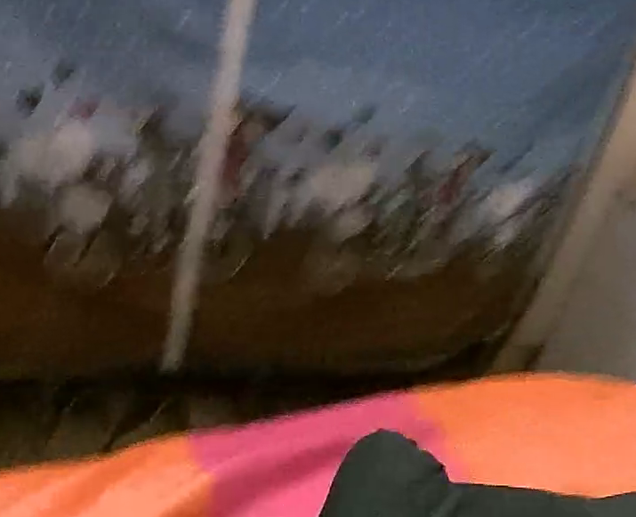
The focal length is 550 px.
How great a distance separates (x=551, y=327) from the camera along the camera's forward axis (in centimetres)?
130.9

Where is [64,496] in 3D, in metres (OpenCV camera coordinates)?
(-0.138, 0.121, 0.250)

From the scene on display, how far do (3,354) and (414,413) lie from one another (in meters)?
0.62

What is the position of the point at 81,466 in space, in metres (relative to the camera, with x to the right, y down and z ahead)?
(-0.140, 0.116, 0.283)

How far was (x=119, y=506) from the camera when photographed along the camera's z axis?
25.1 cm

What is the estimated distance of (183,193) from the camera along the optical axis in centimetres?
67.5

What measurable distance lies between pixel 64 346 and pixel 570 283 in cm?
111.6

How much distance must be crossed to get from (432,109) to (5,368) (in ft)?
2.42

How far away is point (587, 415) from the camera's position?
0.46 m

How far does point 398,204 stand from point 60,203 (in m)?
0.48

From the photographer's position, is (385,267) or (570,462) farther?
(385,267)

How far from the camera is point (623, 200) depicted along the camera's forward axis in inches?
44.91

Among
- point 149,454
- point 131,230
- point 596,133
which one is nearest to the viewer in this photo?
point 149,454

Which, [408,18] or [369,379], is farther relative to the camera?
[369,379]

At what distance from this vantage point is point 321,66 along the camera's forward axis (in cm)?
67.0

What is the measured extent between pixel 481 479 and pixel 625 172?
3.439 feet

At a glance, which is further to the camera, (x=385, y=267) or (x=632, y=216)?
(x=632, y=216)

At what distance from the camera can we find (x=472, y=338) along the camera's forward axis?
115.4cm

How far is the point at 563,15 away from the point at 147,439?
100.9 cm

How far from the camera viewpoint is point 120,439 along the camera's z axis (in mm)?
839

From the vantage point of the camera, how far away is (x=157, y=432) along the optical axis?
87.2 centimetres

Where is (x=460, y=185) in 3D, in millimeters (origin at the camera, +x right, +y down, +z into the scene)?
(230, -126, 877)

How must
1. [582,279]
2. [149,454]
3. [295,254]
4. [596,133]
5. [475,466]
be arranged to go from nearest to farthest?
[149,454], [475,466], [295,254], [596,133], [582,279]
